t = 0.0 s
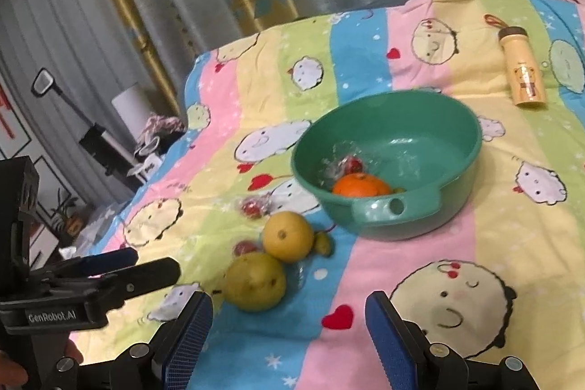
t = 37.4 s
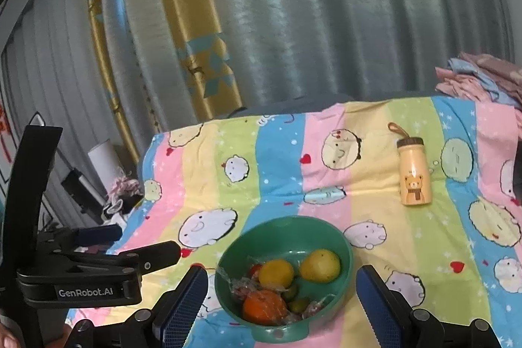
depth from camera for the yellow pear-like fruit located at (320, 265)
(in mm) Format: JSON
{"answer_mm": 340}
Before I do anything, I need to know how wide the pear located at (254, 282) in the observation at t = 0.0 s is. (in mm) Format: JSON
{"answer_mm": 60}
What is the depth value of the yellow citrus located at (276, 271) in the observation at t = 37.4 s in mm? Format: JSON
{"answer_mm": 353}
